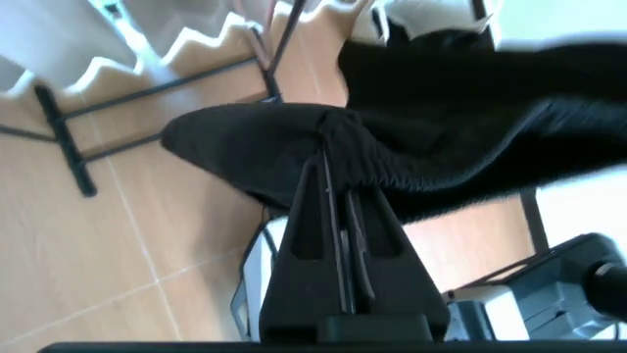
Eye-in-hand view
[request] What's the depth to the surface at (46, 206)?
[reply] Roughly 1093mm.
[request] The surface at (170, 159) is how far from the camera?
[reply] Roughly 1187mm.
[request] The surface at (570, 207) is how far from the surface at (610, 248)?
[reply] Roughly 1055mm.
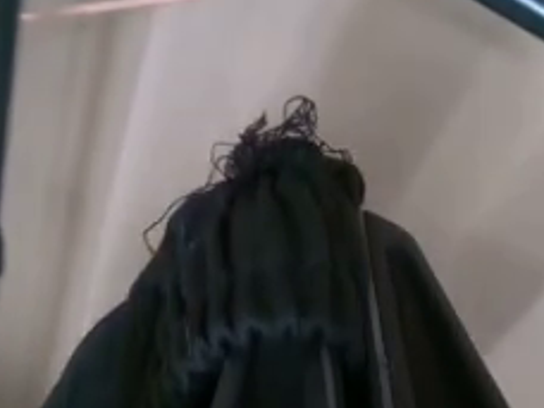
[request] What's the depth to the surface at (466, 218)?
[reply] Roughly 659mm.
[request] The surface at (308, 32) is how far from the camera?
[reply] Roughly 668mm.
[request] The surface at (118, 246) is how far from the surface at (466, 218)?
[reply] Roughly 389mm.
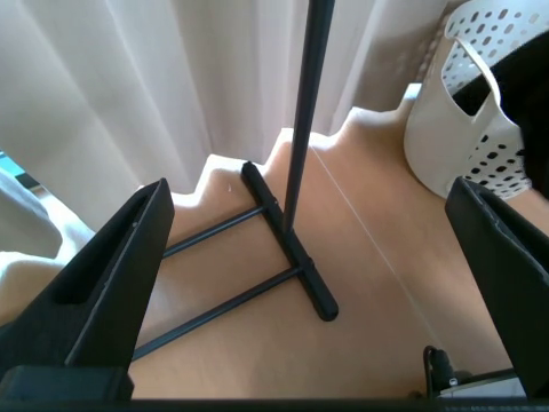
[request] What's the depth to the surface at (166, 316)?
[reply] Roughly 766mm.
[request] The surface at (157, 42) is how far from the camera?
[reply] Roughly 536mm.
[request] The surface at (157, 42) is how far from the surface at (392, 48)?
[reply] Roughly 522mm.
